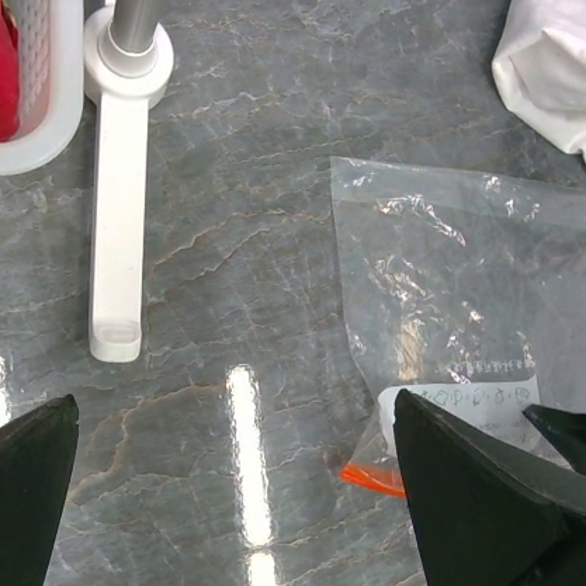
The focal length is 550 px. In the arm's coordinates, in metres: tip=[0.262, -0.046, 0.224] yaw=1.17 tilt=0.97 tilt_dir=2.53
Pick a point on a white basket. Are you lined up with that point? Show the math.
White basket: at (52, 24)
Going straight down, the gripper lands at: (140, 389)
Offset right in the image ≈ -0.054 m
Offset up in the image ≈ 0.167 m
Image right, in the arm's axes = (cos(yaw), sin(yaw)) = (cos(1.17), sin(1.17)) = (0.390, 0.921)
Image up, in the arm's axes = (-sin(yaw), cos(yaw)) = (-0.921, 0.390)
Move = offset right * image right + offset up * image up = -0.054 * (0.390, 0.921) + 0.167 * (-0.921, 0.390) = (-0.175, 0.015) m
Target = tip + move = (0.262, -0.046) + (-0.175, 0.015) = (0.087, -0.031) m
Distance to move = sqrt((-0.175)^2 + 0.015^2) = 0.176 m
Lined up (within 0.02 m)? 0.176 >= 0.02, so no
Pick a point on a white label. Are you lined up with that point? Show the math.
White label: at (492, 406)
Going straight down, the gripper lands at: (140, 389)
Offset right in the image ≈ 0.272 m
Offset up in the image ≈ -0.016 m
Image right, in the arm's axes = (cos(yaw), sin(yaw)) = (cos(1.17), sin(1.17)) = (0.390, 0.921)
Image up, in the arm's axes = (-sin(yaw), cos(yaw)) = (-0.921, 0.390)
Move = offset right * image right + offset up * image up = 0.272 * (0.390, 0.921) + (-0.016) * (-0.921, 0.390) = (0.121, 0.244) m
Target = tip + move = (0.262, -0.046) + (0.121, 0.244) = (0.383, 0.198) m
Distance to move = sqrt(0.121^2 + 0.244^2) = 0.272 m
Lined up (within 0.02 m)? 0.272 >= 0.02, so no
